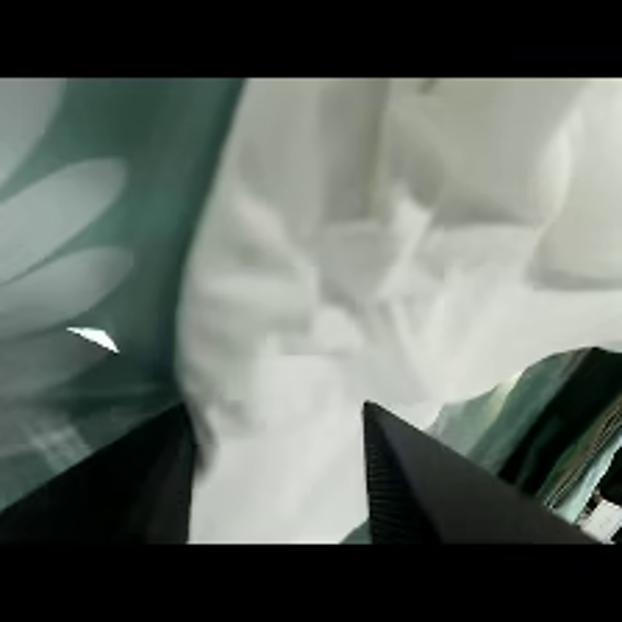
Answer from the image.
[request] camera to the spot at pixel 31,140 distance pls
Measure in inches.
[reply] About 4.0in.
